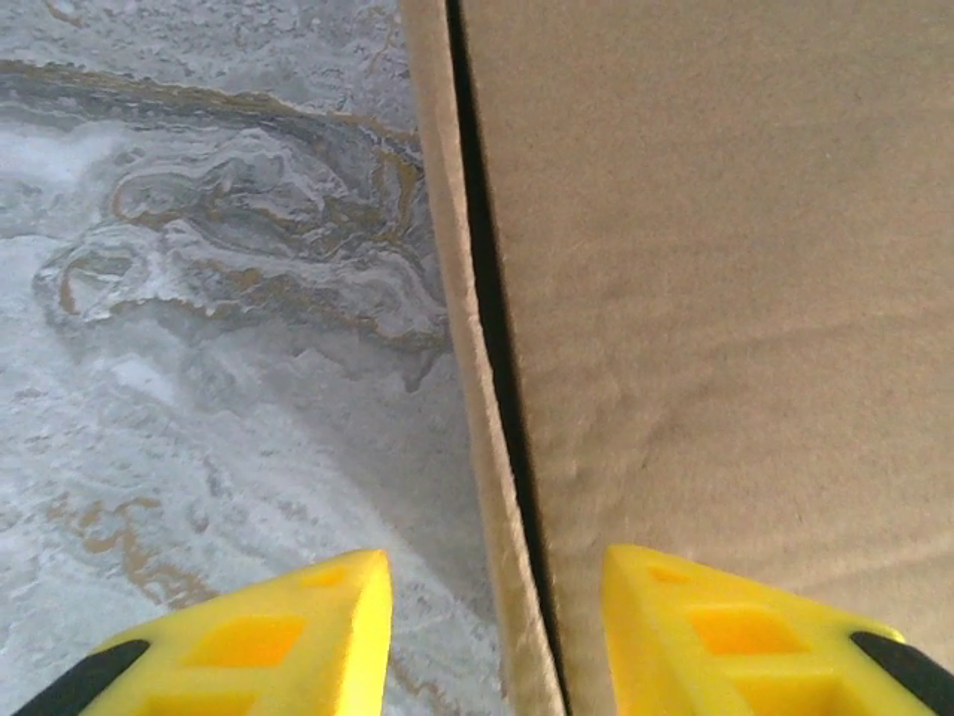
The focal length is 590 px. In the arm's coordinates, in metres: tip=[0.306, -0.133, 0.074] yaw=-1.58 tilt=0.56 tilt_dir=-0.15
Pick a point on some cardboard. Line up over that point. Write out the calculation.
Cardboard: at (717, 178)
Spot straight below the gripper: (475, 526)
Offset right in the picture: about 0.067 m
Offset up in the picture: about 0.091 m
Picture right, in the arm's axes = (cos(yaw), sin(yaw)) = (cos(-1.58), sin(-1.58)) = (-0.009, -1.000)
Picture up, in the arm's axes = (-sin(yaw), cos(yaw)) = (1.000, -0.009)
Move = offset right * picture right + offset up * picture up = 0.067 * (-0.009, -1.000) + 0.091 * (1.000, -0.009) = (0.090, -0.068) m
Goal = tip + move = (0.306, -0.133) + (0.090, -0.068) = (0.396, -0.201) m
Distance to move = sqrt(0.090^2 + (-0.068)^2) = 0.113 m
Lined up before moving (within 0.02 m)? 0.113 >= 0.02, so no
